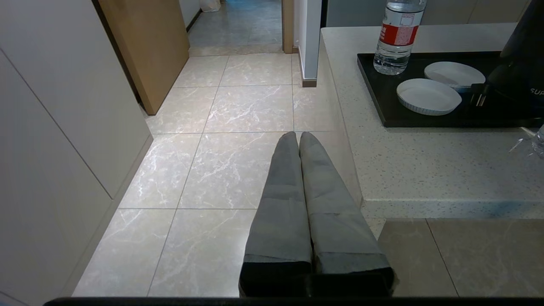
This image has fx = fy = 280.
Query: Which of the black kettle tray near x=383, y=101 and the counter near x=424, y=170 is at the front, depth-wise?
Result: The counter
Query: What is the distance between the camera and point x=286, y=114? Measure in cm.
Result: 201.6 cm
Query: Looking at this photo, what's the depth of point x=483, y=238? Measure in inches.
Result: 46.6 in
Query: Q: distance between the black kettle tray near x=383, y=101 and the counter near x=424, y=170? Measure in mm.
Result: 168 mm
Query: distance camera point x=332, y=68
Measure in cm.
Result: 60.4 cm
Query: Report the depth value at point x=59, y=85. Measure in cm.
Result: 105.5 cm
